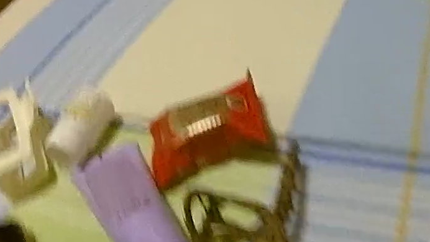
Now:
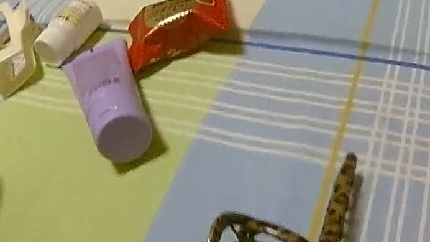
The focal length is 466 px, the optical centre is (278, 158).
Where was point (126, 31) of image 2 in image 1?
[146, 131]
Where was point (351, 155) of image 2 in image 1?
out of view
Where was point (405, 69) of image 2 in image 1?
out of view
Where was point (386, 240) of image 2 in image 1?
out of view
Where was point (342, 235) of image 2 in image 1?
out of view
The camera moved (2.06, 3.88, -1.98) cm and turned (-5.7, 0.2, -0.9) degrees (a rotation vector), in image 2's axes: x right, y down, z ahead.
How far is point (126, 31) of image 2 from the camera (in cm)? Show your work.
Match in image 1: (146, 131)
Lens distortion: too large to triangulate
Depth by eye ≈ 28.7 cm
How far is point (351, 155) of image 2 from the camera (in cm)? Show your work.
Match in image 1: out of view, so can't triangulate
Depth by eye ≈ 20.4 cm
